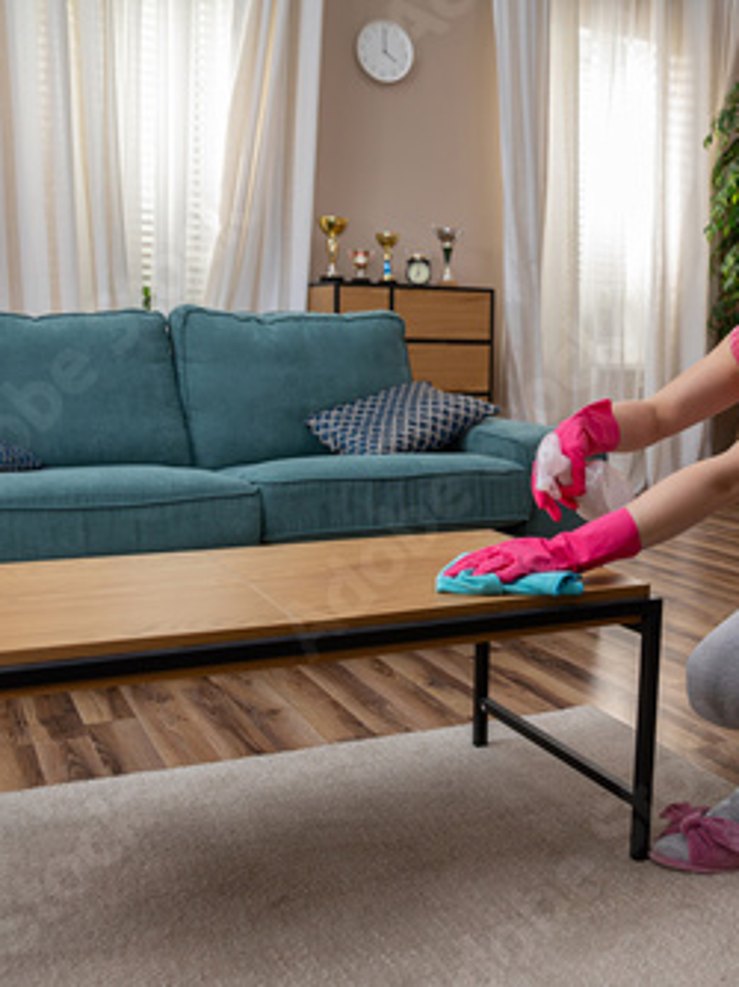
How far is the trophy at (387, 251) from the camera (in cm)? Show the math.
Edge pixels: (386, 230), (386, 281)
Actual size ≈ 21.5 cm
Size in the image = 281 − 230 = 51 px
Focal length ≈ 1090 px
Distance from the camera = focal length × actual size / size in the image = 1090 × 21.5 / 51 = 459.5 cm
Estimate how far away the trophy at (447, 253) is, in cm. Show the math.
Edge pixels: (446, 226), (446, 285)
Actual size ≈ 25.7 cm
Size in the image = 285 − 226 = 59 px
Distance from the camera = focal length × actual size / size in the image = 1090 × 25.7 / 59 = 474.8 cm
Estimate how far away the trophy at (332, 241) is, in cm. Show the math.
Edge pixels: (333, 215), (333, 279)
Actual size ≈ 26.6 cm
Size in the image = 279 − 215 = 64 px
Distance from the camera = focal length × actual size / size in the image = 1090 × 26.6 / 64 = 453.0 cm
